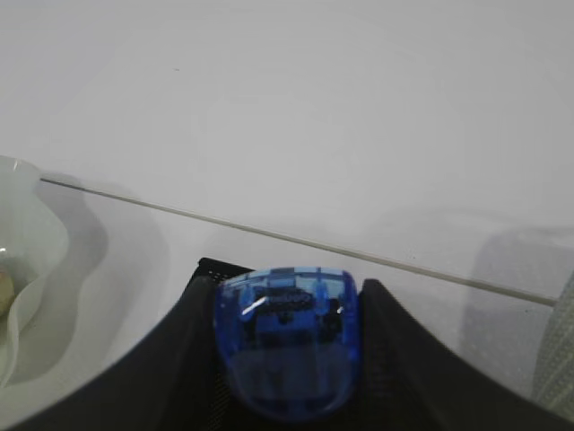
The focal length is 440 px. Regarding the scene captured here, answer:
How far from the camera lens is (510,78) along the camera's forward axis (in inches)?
15.66

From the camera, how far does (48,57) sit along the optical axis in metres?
0.478

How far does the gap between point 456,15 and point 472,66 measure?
3.67 inches

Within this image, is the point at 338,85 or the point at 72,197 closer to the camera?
the point at 72,197

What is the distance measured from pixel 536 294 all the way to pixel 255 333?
220mm

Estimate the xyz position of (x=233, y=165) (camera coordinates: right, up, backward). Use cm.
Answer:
(-4.4, 2.6, -35.0)

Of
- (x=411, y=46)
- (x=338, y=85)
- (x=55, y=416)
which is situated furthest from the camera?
(x=411, y=46)

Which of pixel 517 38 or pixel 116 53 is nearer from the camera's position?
pixel 517 38

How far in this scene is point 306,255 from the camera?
11.40 inches

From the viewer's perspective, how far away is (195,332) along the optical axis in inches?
3.53

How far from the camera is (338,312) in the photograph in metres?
0.105

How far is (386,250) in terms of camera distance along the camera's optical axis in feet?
0.942

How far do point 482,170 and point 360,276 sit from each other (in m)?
0.132

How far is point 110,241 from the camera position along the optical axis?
31.1 centimetres

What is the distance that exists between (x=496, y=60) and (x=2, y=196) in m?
0.423

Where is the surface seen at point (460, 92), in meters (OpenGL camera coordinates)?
(0.151, 0.093, -0.390)

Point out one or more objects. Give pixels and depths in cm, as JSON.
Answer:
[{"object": "blue pencil sharpener", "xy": [287, 337], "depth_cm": 10.5}]

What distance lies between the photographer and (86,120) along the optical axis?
40.2 cm
